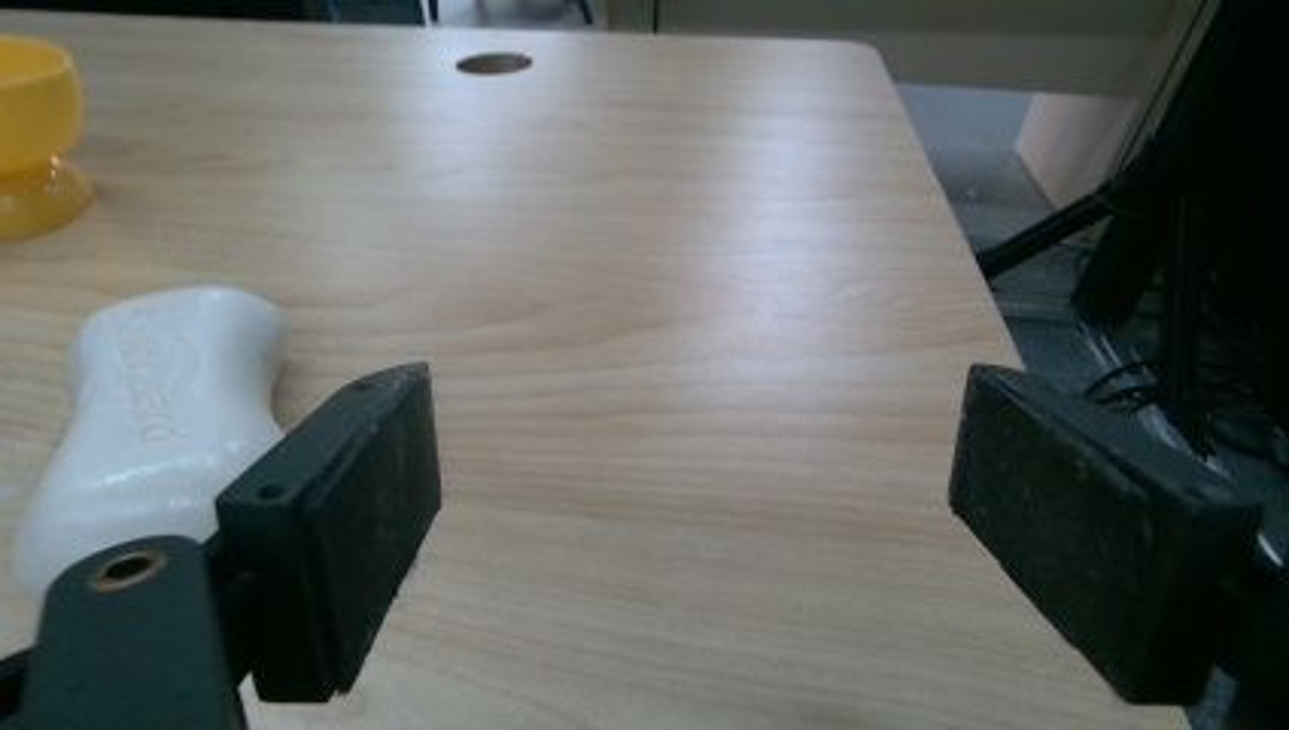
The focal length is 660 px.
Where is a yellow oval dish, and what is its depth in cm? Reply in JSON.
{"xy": [47, 193], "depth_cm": 25.8}
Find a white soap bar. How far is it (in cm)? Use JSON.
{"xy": [171, 357], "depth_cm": 15.1}
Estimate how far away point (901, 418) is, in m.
0.176
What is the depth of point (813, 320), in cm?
20.9
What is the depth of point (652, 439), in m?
0.171
